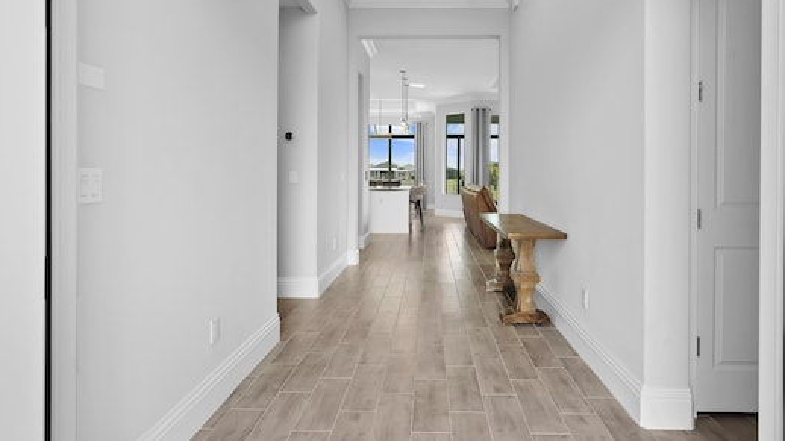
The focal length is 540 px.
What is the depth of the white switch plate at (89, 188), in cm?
160.8
